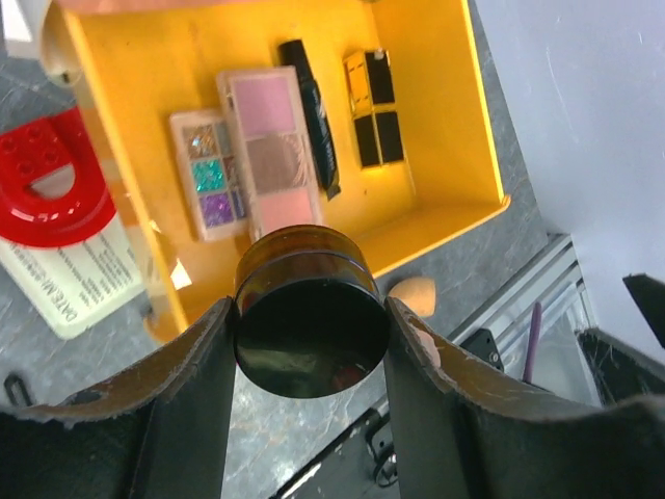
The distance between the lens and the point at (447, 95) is 29.2 cm.
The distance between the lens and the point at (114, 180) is 18.7 cm.
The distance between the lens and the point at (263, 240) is 14.5 cm.
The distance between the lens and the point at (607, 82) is 50.7 cm.
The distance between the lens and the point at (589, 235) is 61.7 cm.
